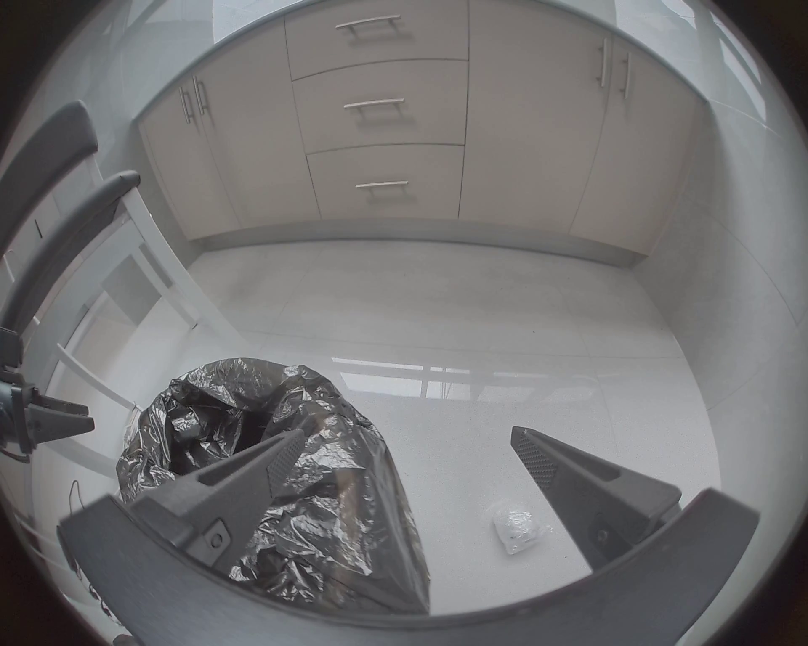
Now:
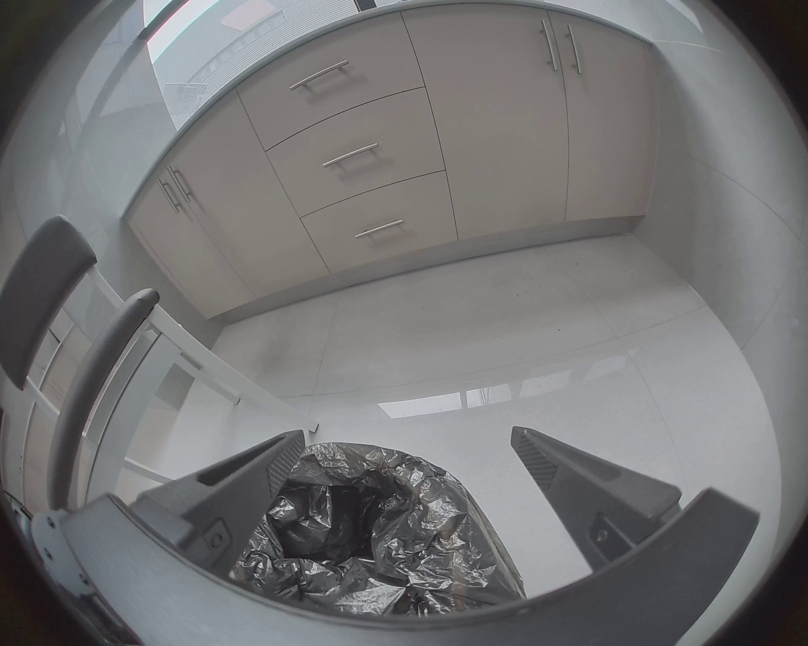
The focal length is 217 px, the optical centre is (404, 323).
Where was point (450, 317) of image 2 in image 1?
[427, 291]
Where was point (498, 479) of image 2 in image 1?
[432, 462]
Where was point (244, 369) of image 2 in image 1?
[210, 296]
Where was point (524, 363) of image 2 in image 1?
[489, 353]
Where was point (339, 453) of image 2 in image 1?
[257, 370]
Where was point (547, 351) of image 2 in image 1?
[515, 349]
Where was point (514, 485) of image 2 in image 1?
[446, 472]
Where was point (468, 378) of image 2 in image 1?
[430, 354]
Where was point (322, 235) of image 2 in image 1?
[324, 177]
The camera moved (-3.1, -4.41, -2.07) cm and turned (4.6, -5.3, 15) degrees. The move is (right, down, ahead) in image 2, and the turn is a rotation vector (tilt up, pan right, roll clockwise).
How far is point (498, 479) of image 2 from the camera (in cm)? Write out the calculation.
Same point in image 1: (432, 462)
Lens distortion: too large to triangulate
Depth: about 31.5 cm
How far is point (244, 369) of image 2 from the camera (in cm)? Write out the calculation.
Same point in image 1: (210, 296)
Lens distortion: too large to triangulate
Depth: about 70.5 cm
